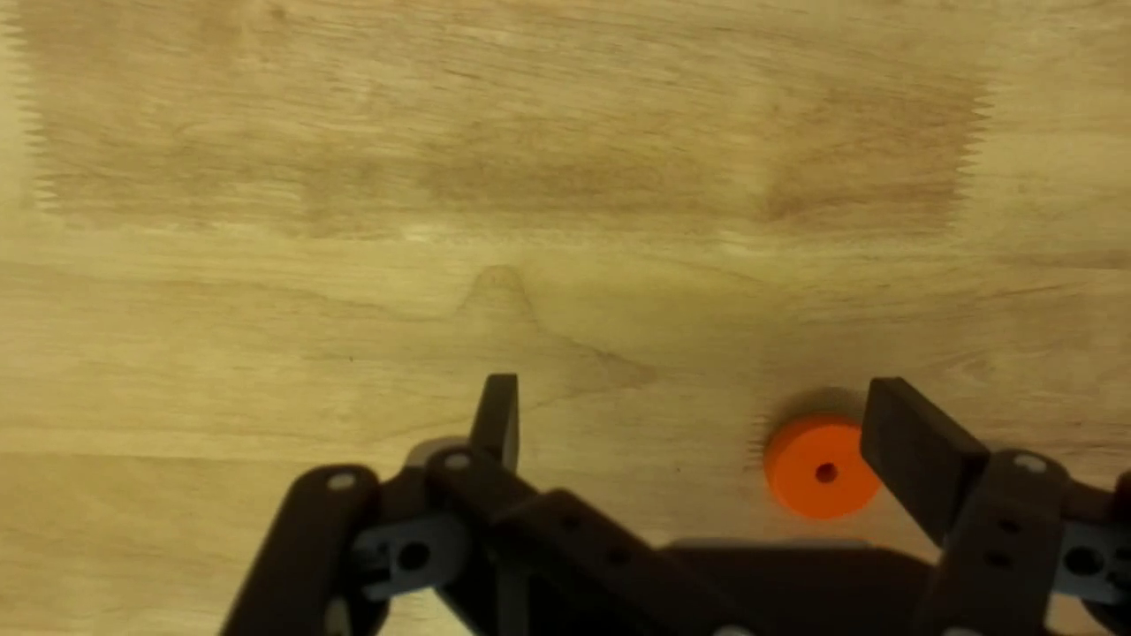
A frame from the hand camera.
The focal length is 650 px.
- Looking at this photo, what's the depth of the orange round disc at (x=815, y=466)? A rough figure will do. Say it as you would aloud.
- Twenty-one centimetres
